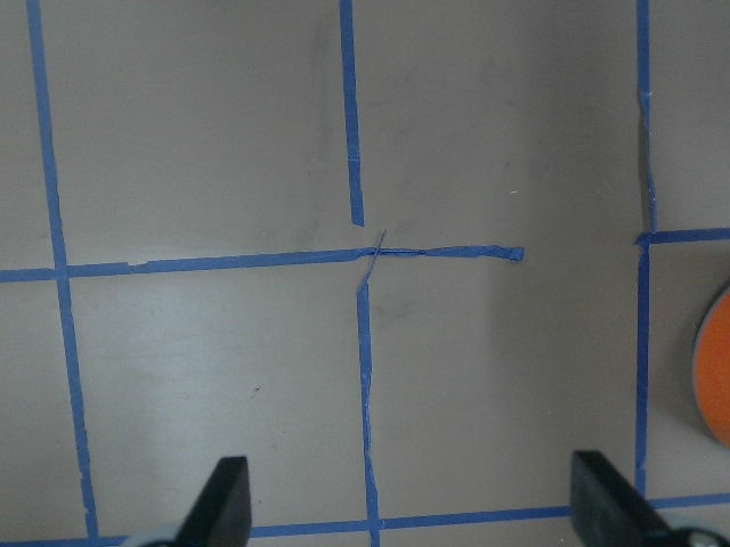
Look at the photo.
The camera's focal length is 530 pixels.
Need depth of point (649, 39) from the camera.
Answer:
About 42.3 centimeters.
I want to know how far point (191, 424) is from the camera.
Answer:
About 45.4 centimeters.
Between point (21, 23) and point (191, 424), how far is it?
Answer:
About 34.8 centimeters.
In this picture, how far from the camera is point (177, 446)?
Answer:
About 45.6 centimeters.
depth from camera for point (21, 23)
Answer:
About 40.8 centimeters.
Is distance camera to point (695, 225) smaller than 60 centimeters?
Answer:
Yes.
